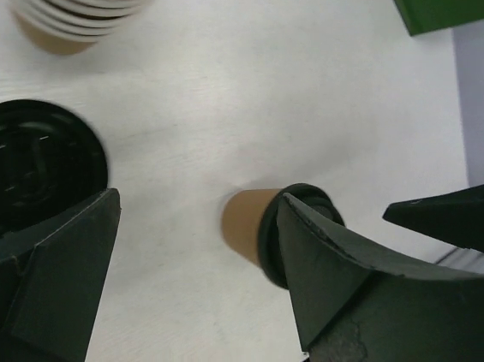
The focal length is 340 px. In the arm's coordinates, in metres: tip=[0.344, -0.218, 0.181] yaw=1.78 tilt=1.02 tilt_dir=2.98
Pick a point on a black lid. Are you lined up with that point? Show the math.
Black lid: pixel (24, 160)
Going straight down, the gripper lands at: (106, 184)
Offset right in the picture: about -0.066 m
Offset up in the picture: about 0.018 m
Picture right, in the arm's axes = (cos(yaw), sin(yaw)) = (cos(1.78), sin(1.78)) = (-0.208, 0.978)
Picture up, in the arm's axes = (-sin(yaw), cos(yaw)) = (-0.978, -0.208)
Move = offset right * picture right + offset up * picture up = -0.066 * (-0.208, 0.978) + 0.018 * (-0.978, -0.208) = (-0.004, -0.068) m
New position = tip + move = (0.344, -0.218) + (-0.004, -0.068) = (0.340, -0.286) m
Length of the move = sqrt((-0.004)^2 + (-0.068)^2) = 0.068 m
Lined up (within 0.02 m)? 0.068 >= 0.02, so no
